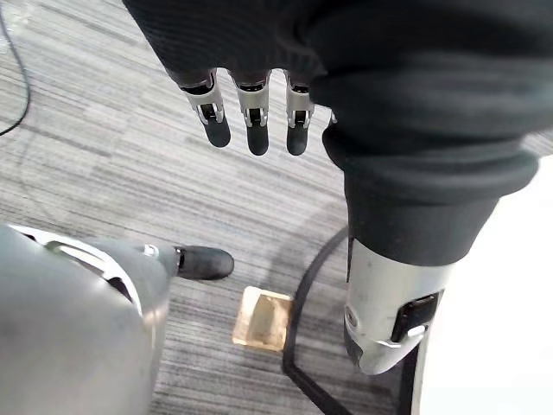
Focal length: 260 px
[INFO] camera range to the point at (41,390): 9.0 cm
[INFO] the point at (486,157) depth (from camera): 5.3 cm
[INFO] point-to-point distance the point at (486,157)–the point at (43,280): 16.4 cm
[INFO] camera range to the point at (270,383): 52.0 cm
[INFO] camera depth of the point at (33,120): 50.9 cm
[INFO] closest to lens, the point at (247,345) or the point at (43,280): the point at (43,280)
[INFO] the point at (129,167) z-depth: 53.9 cm
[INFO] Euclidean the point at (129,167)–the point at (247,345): 43.6 cm
